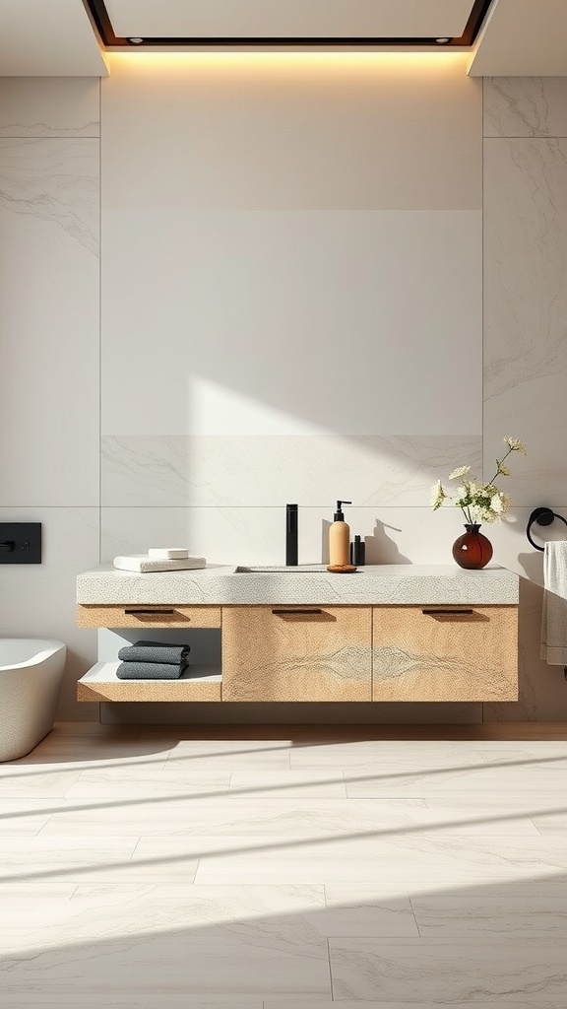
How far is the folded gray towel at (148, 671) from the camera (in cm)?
339.1
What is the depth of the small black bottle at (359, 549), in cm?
371.1
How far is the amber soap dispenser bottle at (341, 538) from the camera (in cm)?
365.2
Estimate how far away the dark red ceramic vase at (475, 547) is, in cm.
359.6
